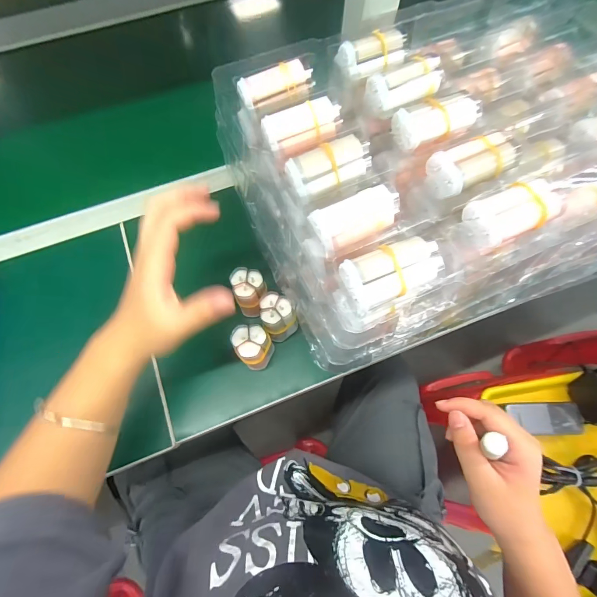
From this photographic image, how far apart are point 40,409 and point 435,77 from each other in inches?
17.26

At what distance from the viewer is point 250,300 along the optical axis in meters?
0.356

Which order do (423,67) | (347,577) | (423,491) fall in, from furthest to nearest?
(423,491), (423,67), (347,577)

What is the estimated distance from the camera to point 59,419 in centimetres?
26.2

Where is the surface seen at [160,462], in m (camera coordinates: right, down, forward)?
(-0.205, 0.244, 0.497)

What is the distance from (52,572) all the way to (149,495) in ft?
1.057

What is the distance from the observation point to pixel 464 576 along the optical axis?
0.768 ft

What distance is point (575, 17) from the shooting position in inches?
14.10

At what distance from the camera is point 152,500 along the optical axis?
1.586ft

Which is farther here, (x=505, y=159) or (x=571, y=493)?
(x=571, y=493)

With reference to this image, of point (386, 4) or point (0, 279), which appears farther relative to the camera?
point (0, 279)

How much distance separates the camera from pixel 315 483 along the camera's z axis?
0.383m

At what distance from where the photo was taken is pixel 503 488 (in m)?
0.272

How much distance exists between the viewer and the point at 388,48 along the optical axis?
31.7cm

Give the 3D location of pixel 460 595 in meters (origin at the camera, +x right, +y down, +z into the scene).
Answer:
(0.106, 0.194, 0.218)

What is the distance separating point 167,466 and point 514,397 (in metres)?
0.582

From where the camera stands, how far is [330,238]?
0.249 metres

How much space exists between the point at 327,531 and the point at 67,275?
17.79 inches

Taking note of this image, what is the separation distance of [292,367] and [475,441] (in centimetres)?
19.0

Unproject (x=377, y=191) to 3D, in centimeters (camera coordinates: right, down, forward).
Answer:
(5.9, -8.1, 25.1)

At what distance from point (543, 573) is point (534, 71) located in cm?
46.6

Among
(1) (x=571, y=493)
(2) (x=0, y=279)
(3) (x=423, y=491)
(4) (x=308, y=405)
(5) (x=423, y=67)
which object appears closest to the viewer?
(5) (x=423, y=67)

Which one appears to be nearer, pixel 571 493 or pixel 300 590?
pixel 300 590
